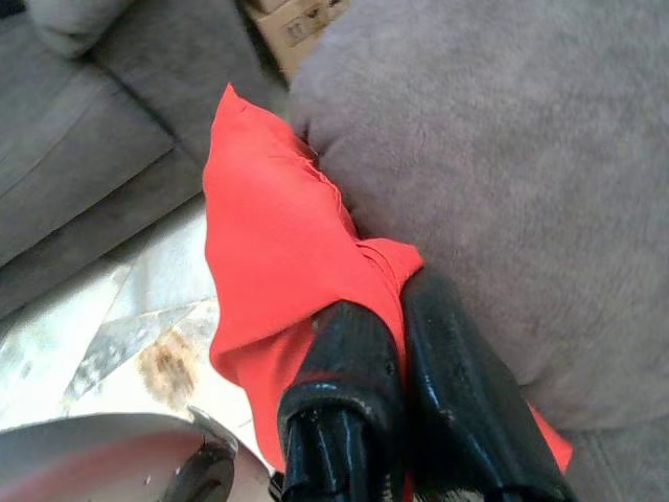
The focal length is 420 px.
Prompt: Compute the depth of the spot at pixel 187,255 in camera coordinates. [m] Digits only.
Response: 0.969

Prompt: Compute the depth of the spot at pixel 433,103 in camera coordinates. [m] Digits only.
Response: 0.175

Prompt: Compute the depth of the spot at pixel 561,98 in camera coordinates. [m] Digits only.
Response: 0.156

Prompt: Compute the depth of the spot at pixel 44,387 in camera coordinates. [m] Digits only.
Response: 0.934

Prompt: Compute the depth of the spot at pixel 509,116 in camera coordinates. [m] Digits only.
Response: 0.161

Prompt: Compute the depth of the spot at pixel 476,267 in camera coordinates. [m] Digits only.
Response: 0.166

